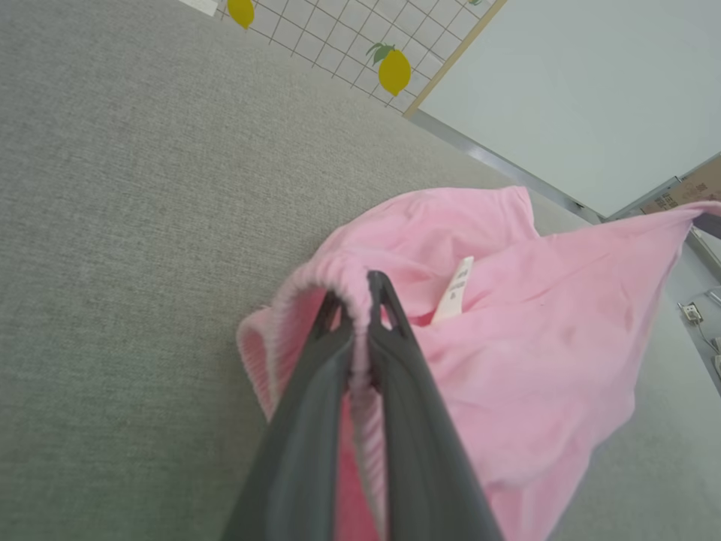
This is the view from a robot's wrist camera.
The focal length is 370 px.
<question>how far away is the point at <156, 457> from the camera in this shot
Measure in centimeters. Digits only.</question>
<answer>11.7</answer>
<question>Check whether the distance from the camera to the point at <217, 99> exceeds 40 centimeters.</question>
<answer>no</answer>
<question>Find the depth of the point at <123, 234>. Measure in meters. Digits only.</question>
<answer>0.141</answer>
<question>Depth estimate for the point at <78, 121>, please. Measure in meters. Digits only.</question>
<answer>0.153</answer>
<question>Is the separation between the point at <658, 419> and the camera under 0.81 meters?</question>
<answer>yes</answer>
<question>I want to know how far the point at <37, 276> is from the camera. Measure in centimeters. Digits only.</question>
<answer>11.9</answer>
